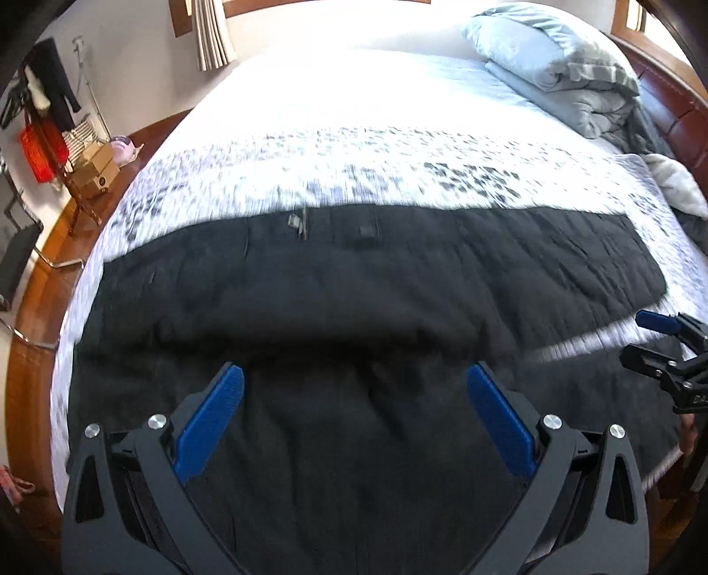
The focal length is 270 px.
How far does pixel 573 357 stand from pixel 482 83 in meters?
0.976

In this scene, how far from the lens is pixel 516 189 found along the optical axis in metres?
0.362

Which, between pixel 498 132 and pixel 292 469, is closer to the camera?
pixel 292 469

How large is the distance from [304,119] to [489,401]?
59.1 cm

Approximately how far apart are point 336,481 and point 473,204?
359mm

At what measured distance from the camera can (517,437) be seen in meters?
0.065

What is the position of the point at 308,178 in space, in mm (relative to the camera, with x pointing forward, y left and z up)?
(366, 69, 164)

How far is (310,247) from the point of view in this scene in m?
0.264

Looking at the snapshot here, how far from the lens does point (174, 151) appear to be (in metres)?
0.465

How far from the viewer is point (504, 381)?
0.205 metres

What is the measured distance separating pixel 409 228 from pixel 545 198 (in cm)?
27.8

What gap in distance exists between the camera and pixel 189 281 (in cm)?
24.6

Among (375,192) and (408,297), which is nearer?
(408,297)

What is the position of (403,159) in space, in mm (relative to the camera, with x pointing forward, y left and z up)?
(395, -75, 212)

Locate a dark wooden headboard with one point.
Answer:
(682, 106)

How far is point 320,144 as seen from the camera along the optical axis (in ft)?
1.386

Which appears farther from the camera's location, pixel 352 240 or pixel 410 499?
pixel 352 240

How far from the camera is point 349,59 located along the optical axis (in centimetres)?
80.3
